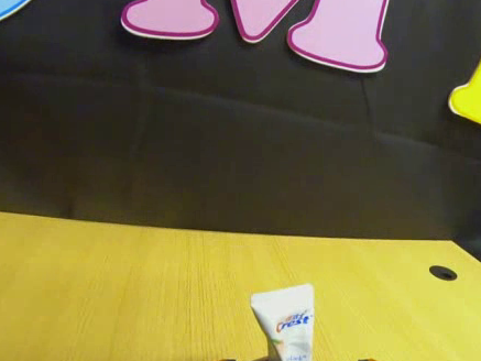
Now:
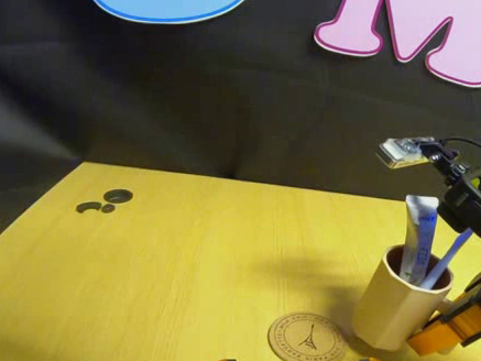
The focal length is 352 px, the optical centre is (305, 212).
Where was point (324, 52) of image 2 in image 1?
[136, 39]
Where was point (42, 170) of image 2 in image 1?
out of view
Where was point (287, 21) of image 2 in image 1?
[93, 8]
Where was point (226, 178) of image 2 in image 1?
[63, 218]
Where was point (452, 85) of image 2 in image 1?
[334, 71]
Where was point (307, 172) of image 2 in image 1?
[146, 205]
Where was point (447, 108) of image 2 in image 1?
[331, 106]
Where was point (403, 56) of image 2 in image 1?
[251, 34]
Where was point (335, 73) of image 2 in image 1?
[156, 67]
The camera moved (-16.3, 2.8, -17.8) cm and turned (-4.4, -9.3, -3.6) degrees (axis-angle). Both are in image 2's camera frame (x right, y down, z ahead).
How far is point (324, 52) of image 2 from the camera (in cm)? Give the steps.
In image 1: (136, 39)
Lens distortion: too large to triangulate
Estimated depth ~ 54.5 cm
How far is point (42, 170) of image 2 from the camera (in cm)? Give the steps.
In image 1: out of view, so can't triangulate
Estimated depth ~ 57.4 cm
